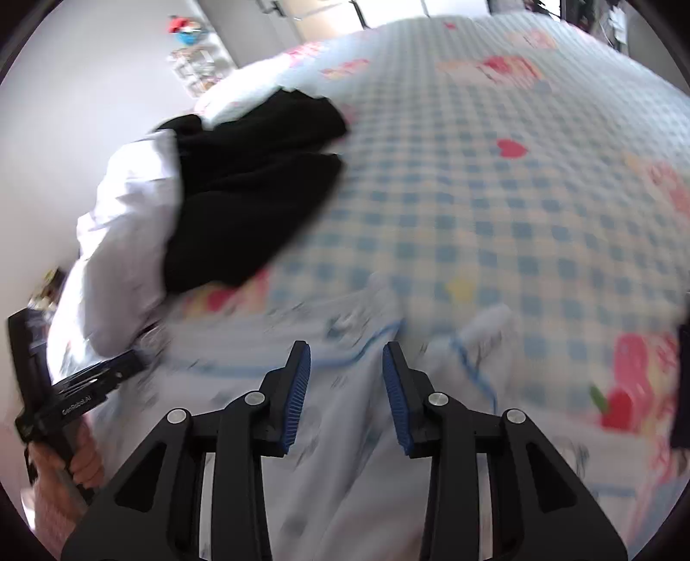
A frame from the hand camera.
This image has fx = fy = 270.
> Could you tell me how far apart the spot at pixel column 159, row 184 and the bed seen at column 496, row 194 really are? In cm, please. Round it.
38 centimetres
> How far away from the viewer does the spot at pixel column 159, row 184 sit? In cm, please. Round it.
26 centimetres
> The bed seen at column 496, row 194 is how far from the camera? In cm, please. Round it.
21 centimetres
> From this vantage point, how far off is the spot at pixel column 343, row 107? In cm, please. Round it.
40 centimetres
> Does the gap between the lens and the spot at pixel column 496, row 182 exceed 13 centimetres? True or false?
true
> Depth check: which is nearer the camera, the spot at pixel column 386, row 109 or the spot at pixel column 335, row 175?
the spot at pixel column 335, row 175
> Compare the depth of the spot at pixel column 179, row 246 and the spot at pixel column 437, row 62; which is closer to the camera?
the spot at pixel column 179, row 246
